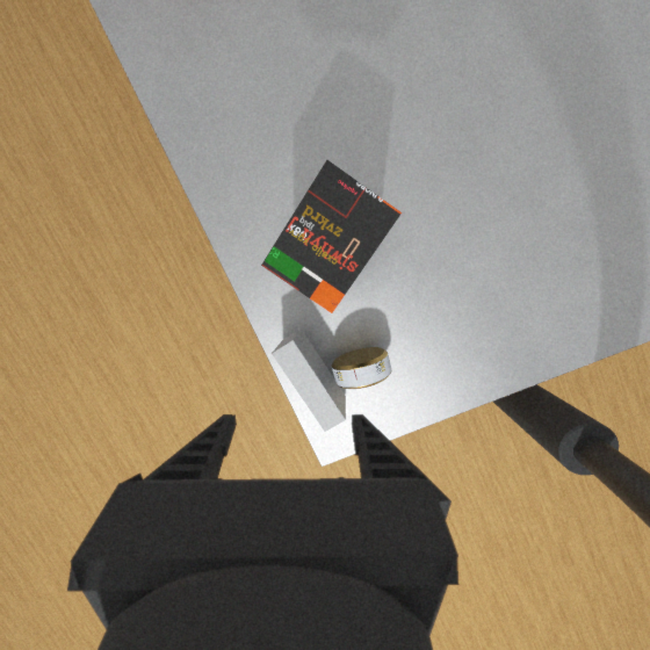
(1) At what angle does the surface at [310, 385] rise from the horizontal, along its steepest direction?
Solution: 0 deg
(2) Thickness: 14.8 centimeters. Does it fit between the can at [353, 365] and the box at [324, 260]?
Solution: no
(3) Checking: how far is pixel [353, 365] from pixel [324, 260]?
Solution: 18.8 centimeters
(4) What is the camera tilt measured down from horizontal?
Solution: 79 deg
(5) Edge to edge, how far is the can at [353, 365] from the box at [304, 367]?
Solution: 0.8 centimeters
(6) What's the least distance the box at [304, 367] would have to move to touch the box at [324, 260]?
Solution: 7.5 centimeters
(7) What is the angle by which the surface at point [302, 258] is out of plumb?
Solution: 90 deg
